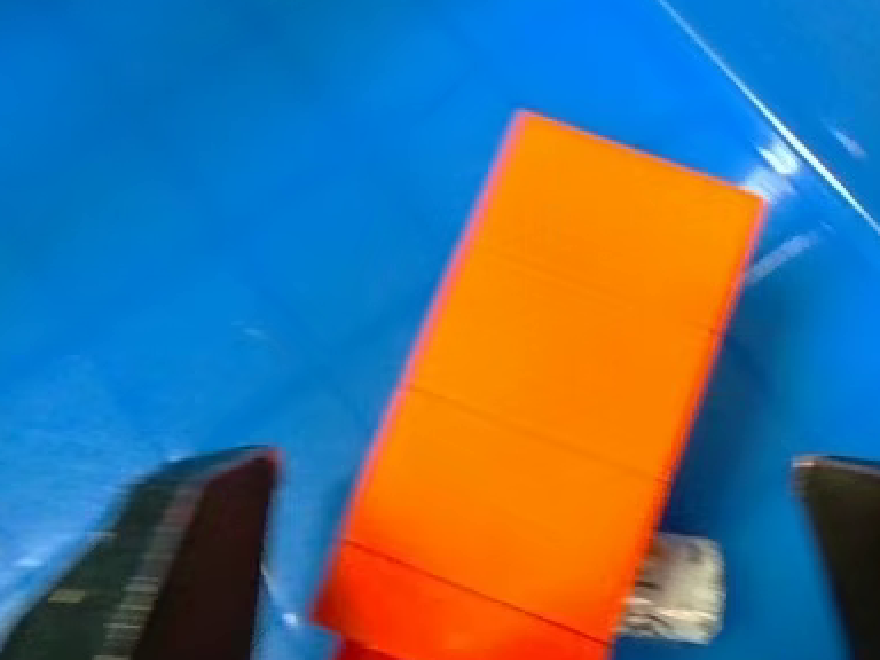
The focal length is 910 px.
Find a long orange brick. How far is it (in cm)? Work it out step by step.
Position in the image: (544, 431)
Endpoints: (399, 386), (671, 484)
Size in pixels = √((671 - 399)² + (484 - 386)²) = 289 px
Actual size ≈ 3.2 cm
Distance = focal length × actual size / size in pixels = 910 × 3.2 / 289 = 10.1 cm
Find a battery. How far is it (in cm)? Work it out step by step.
Position in the image: (681, 587)
Endpoints: (670, 639), (681, 534)
Size in pixels = √((681 - 670)² + (639 - 534)²) = 106 px
Actual size ≈ 1.3 cm
Distance = focal length × actual size / size in pixels = 910 × 1.3 / 106 = 11.2 cm
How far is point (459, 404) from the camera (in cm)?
10.2
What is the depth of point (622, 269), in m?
0.106
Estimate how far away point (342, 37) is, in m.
0.144
